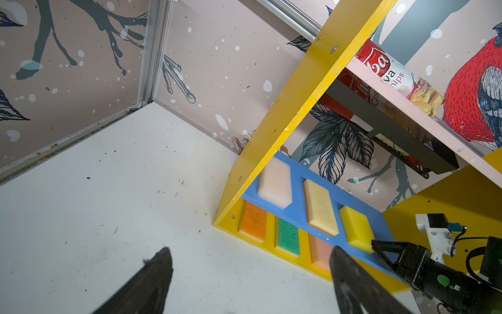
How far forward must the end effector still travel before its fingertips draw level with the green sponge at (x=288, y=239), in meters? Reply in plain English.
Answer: Only counting the approach direction, the green sponge at (x=288, y=239) is forward of the fingertip plane by 0.265 meters.
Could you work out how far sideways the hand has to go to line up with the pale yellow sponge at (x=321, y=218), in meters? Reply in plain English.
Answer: The sideways correction needed to align the end effector with the pale yellow sponge at (x=321, y=218) is 0.160 meters right.
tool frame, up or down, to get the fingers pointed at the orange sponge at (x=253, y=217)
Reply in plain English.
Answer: In the end effector's frame, pointing straight at the orange sponge at (x=253, y=217) requires the gripper to move down.
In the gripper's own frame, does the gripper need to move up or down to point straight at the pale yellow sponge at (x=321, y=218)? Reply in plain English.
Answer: For pointing at the pale yellow sponge at (x=321, y=218), the required vertical shift in the end effector's frame is down.
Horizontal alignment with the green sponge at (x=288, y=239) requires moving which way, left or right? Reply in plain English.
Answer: The green sponge at (x=288, y=239) lies to the gripper's right.
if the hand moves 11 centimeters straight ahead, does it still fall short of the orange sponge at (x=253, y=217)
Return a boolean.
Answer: true
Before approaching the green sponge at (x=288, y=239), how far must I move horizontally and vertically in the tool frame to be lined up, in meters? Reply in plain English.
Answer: The alignment correction needed for the green sponge at (x=288, y=239) in the tool frame is 0.108 meters right and 0.319 meters down.
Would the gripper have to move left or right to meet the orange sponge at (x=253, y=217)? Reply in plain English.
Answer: For alignment with the orange sponge at (x=253, y=217), the direction of travel is right.
